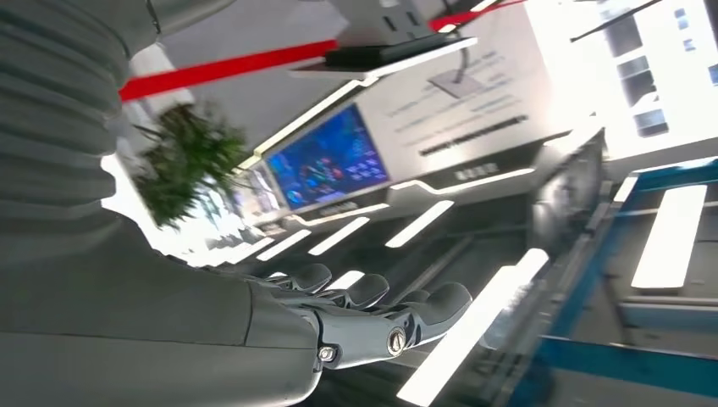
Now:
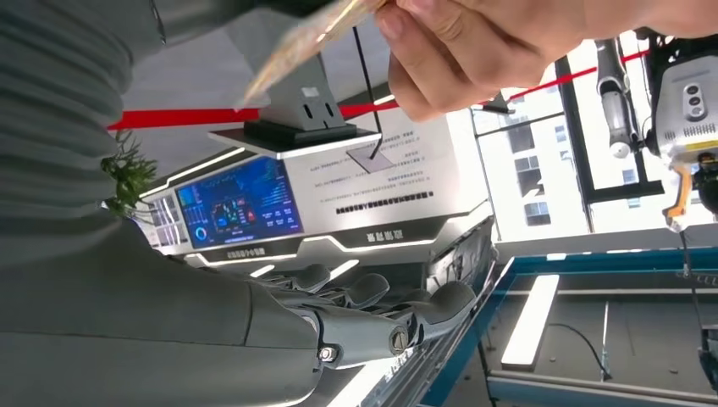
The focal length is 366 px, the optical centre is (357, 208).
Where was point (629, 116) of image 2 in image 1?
out of view
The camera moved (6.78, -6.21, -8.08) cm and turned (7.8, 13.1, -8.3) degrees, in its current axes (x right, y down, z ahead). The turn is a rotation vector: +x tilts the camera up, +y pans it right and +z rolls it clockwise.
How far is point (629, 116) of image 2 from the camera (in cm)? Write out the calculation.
Match in image 1: out of view, so can't triangulate
Depth ≈ 163.4 cm
